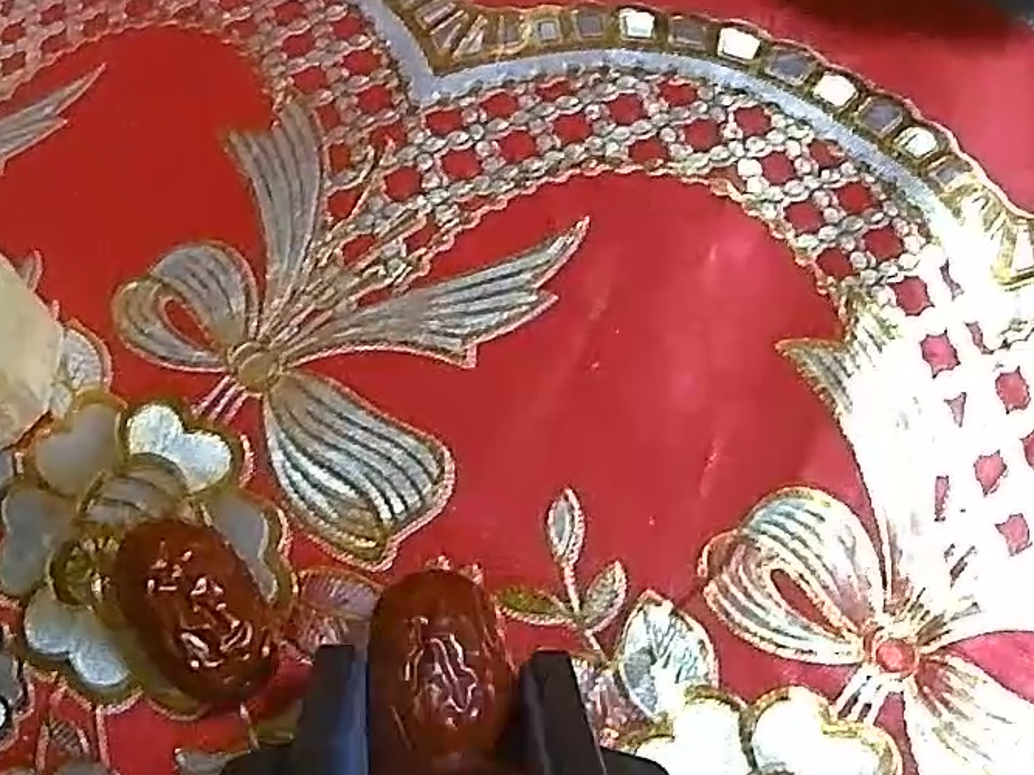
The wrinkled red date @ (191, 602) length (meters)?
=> About 0.028 m.
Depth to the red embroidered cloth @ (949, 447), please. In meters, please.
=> About 0.131 m.
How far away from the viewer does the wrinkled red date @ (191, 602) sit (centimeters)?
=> About 12.4 cm.
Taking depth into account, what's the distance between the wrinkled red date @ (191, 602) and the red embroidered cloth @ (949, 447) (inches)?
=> About 4.5 in.
